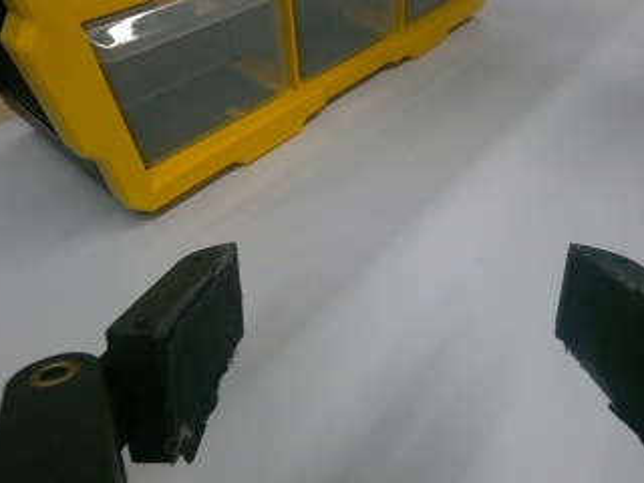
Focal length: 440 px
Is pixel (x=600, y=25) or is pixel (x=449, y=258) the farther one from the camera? Pixel (x=600, y=25)
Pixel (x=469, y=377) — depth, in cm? 20 centimetres
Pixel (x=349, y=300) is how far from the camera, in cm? 23 centimetres
